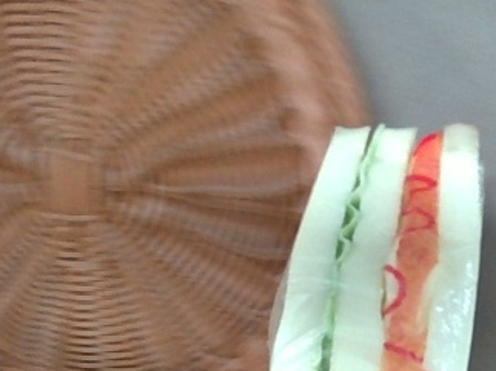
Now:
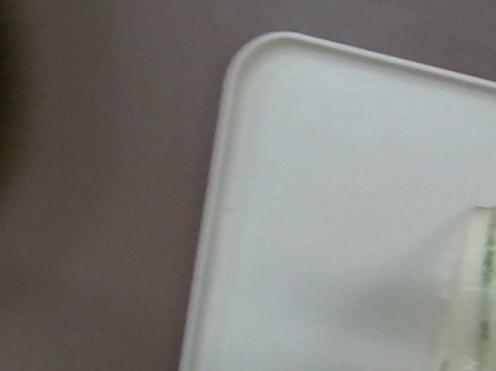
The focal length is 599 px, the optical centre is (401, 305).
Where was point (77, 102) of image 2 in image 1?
hidden
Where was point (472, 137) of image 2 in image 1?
out of view
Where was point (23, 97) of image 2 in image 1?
hidden
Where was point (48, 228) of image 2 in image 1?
out of view
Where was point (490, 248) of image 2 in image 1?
out of view
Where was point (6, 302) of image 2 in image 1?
out of view
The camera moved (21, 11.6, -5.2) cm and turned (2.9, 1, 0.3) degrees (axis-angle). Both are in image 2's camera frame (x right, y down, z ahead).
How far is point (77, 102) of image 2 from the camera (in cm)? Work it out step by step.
Same point in image 1: hidden, so can't triangulate
Depth by eye ≈ 34.6 cm
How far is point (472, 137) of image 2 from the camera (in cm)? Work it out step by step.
Same point in image 1: out of view, so can't triangulate
Depth by eye ≈ 33.4 cm
